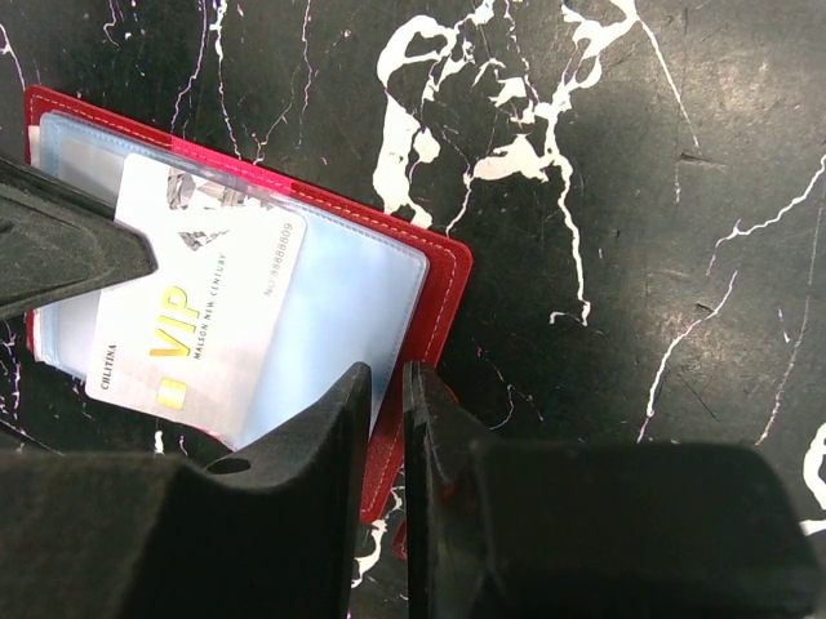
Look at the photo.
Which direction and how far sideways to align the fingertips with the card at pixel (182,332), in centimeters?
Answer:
Left 6.8 cm.
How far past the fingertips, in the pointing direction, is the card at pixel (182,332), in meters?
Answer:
0.020 m.
